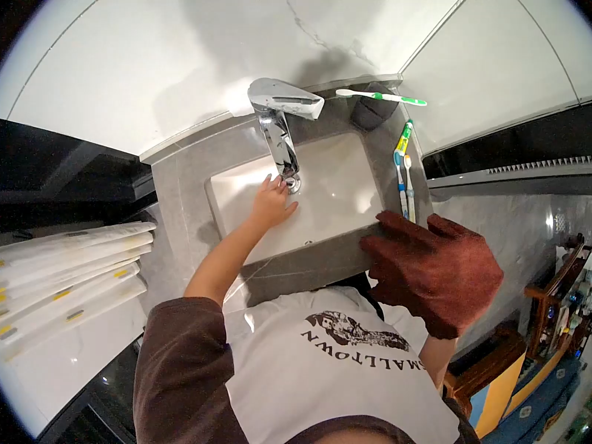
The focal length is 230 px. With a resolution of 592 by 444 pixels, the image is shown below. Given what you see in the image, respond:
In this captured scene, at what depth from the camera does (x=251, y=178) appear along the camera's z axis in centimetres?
54.3

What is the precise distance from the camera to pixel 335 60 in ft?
1.041

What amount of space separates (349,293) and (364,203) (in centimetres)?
21.2

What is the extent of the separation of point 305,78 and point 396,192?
0.299 m

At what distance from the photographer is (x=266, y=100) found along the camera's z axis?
0.267 metres

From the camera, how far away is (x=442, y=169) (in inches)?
17.10

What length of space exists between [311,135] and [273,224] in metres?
0.201

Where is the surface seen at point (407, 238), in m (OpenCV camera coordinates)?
(0.169, 0.024, 0.317)

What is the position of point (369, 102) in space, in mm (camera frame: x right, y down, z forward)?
(157, -264, 433)

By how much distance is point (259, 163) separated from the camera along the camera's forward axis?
542mm

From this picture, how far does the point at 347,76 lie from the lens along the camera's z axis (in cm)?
38.0

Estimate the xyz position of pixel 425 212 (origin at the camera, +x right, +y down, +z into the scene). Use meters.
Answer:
(0.295, -0.023, 0.461)

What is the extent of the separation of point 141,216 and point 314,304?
134.5 cm

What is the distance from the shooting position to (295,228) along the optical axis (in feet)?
1.809

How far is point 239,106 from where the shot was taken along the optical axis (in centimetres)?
37.4

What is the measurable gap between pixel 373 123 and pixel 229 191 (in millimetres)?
368

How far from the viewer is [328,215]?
543 millimetres

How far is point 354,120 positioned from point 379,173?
0.127 metres
